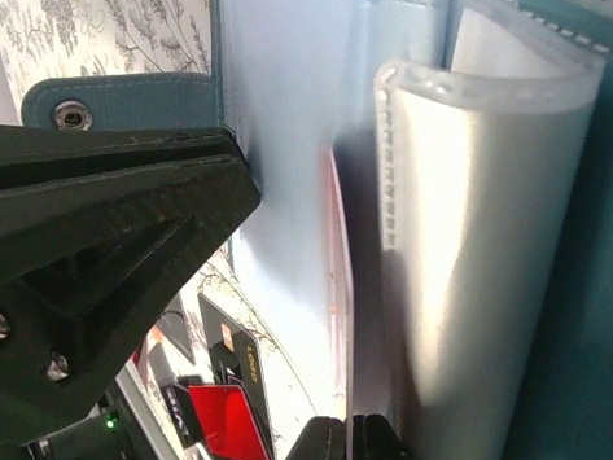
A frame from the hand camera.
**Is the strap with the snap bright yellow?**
No, it's blue-teal.

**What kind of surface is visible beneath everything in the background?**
It is a white surface printed with a pattern of delicate branches or plants.

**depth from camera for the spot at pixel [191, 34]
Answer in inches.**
The camera is 6.9in from the spot at pixel [191, 34].

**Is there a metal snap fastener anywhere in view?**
Yes, there is a round metal snap on the strap near the upper left.

